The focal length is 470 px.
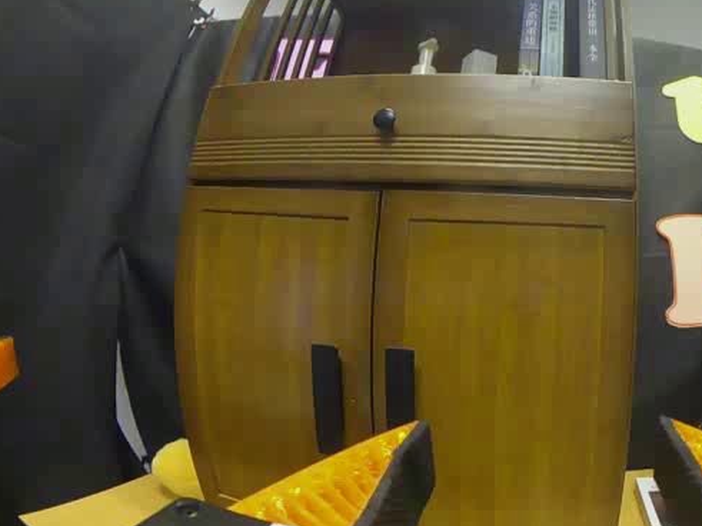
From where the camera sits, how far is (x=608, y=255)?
41.0 cm

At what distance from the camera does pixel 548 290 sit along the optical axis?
42.9 cm

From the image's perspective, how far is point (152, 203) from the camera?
1.25m

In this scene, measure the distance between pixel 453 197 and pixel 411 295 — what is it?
0.12m

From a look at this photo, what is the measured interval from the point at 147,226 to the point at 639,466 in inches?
58.38

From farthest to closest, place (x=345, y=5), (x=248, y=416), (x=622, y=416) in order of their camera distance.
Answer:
(x=345, y=5), (x=248, y=416), (x=622, y=416)

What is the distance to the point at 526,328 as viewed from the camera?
434mm

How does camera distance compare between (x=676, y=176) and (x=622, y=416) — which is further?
(x=676, y=176)

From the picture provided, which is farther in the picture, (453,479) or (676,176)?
(676,176)

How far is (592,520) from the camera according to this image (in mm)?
403

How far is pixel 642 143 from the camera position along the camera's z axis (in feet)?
3.23

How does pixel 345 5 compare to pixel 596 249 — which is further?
pixel 345 5

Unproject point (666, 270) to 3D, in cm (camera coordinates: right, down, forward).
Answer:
(73.0, 3.1, 89.1)

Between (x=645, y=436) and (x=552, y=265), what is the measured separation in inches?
31.67

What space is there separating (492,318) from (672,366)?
75.3cm

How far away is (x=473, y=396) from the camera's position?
1.477 feet

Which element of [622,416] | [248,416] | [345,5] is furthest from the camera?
[345,5]

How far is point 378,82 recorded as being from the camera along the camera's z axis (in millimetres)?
517

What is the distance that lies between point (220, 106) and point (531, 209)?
17.01 inches

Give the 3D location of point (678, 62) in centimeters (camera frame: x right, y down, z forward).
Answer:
(96.6, -74.0, 104.0)

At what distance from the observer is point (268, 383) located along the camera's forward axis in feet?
1.72

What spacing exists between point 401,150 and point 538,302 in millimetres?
237

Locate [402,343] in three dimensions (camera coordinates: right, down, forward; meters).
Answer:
(0.051, 0.095, 0.476)
